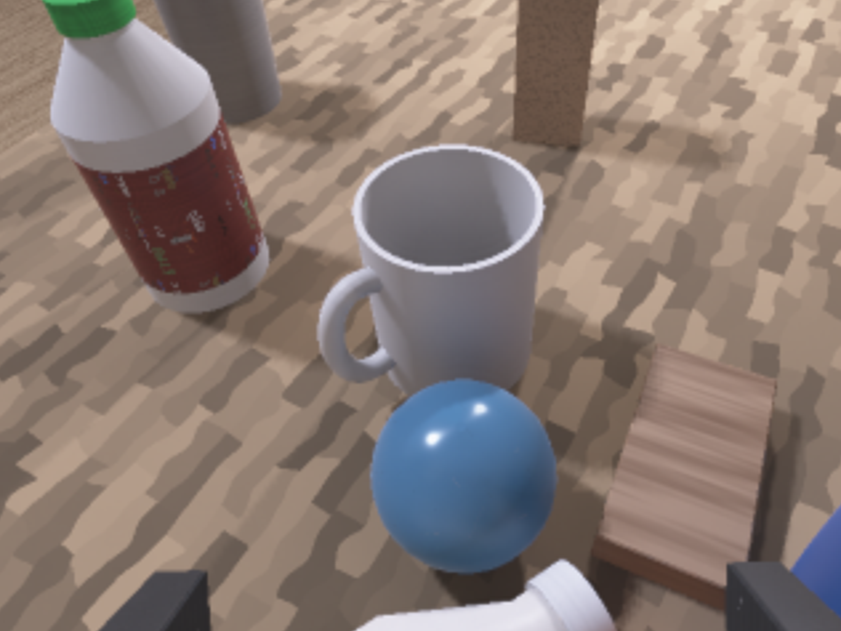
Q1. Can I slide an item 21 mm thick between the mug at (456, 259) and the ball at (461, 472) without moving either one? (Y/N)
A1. N

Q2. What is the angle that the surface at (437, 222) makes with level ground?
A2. About 90°

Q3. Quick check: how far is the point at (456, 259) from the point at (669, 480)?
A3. About 139 mm

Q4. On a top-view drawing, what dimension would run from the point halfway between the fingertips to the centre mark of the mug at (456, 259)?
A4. About 155 mm

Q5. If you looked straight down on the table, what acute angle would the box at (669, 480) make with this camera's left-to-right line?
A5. About 64°

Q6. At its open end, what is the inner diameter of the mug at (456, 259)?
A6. About 67 mm

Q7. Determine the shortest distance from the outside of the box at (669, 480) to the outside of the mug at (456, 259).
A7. About 52 mm

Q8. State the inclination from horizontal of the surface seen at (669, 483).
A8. About 0°

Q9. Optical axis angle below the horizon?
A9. About 51°

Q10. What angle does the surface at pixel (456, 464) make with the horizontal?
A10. About 22°

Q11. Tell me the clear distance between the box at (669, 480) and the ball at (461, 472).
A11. About 19 mm

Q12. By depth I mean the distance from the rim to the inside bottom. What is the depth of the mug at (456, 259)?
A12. About 87 mm

